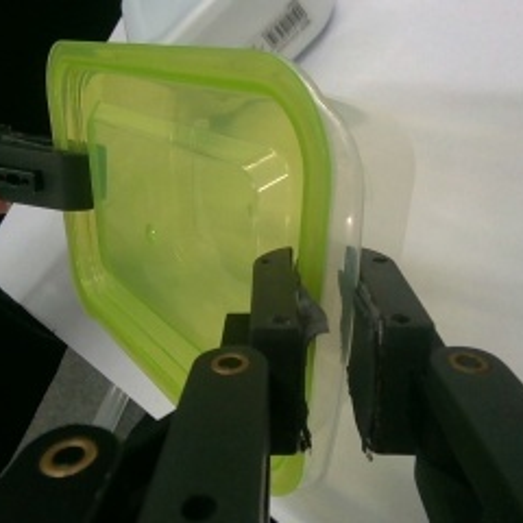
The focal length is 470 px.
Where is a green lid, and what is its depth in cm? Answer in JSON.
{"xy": [192, 120], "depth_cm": 16.7}
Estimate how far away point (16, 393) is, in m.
1.133
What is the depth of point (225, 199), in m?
0.164
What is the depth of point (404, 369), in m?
0.076
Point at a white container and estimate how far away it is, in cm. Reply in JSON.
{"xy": [273, 27], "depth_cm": 25.4}
